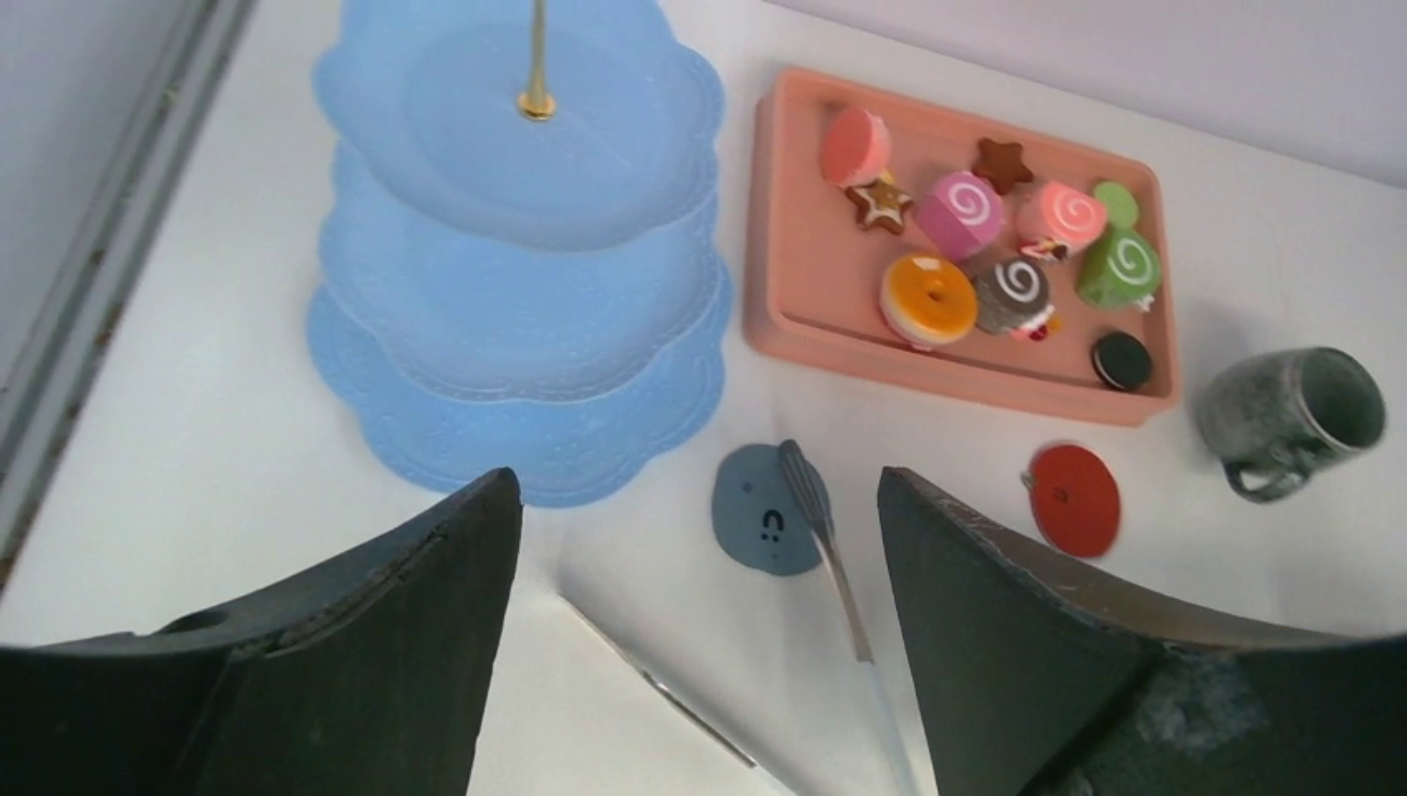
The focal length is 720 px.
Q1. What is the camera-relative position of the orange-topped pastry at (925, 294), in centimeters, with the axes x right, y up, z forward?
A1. (15.1, 7.3, 49.2)

